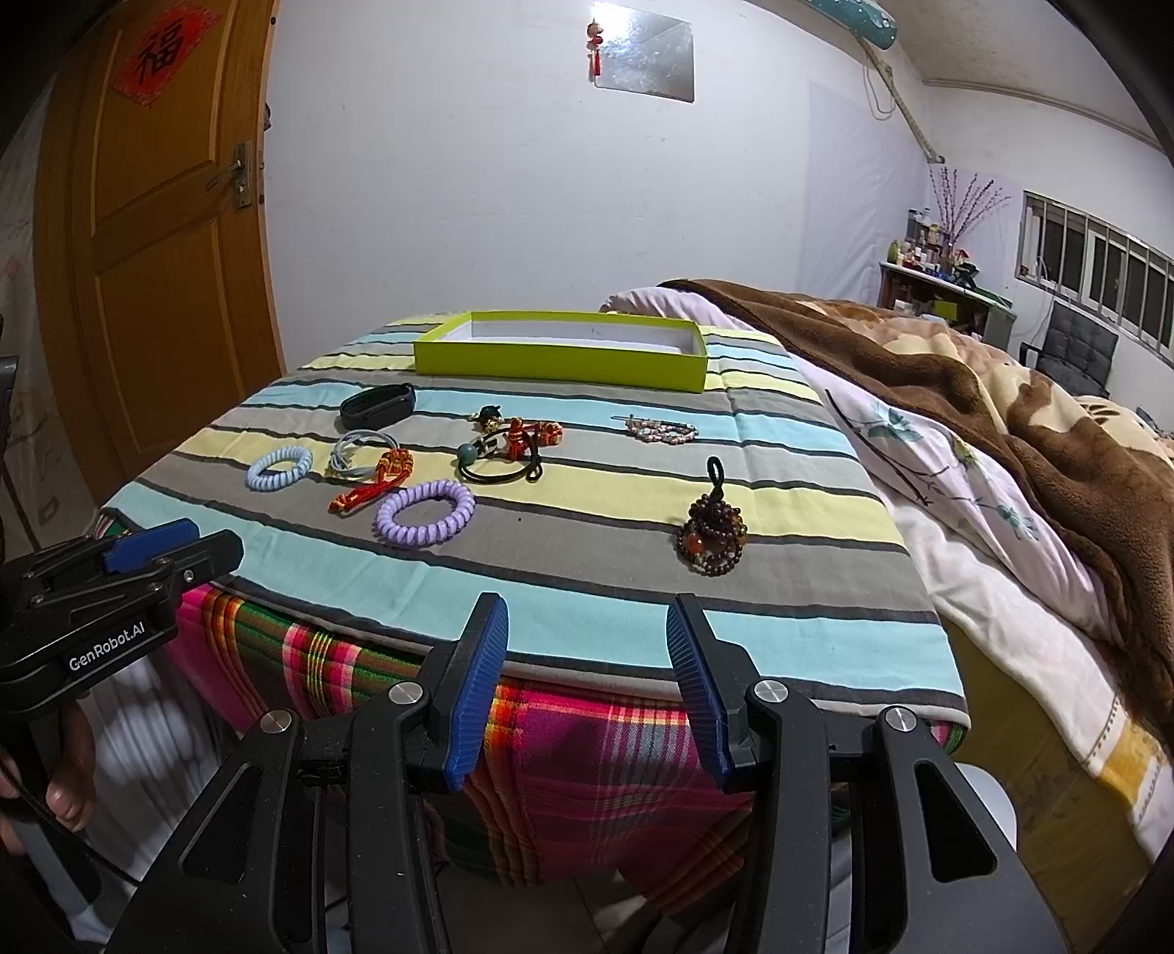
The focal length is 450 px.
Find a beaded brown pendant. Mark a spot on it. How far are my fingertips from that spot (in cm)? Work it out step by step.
Where the fingertips would meet: at (588, 617), depth ~ 12.9 cm
Beaded brown pendant: at (710, 532), depth ~ 20.6 cm
Ahead = object depth - fingertip depth = 20.6 - 12.9 = 7.7 cm
Right of the fingertips ~ 5.8 cm
Down from the fingertips ~ -1.8 cm
Total distance = sqrt(ahead**2 + right**2 + down**2) = sqrt(7.7**2 + 5.8**2 + (-1.8)**2) = 9.8 cm
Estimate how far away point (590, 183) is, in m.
1.274
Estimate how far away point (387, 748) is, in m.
0.060
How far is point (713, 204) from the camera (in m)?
1.435
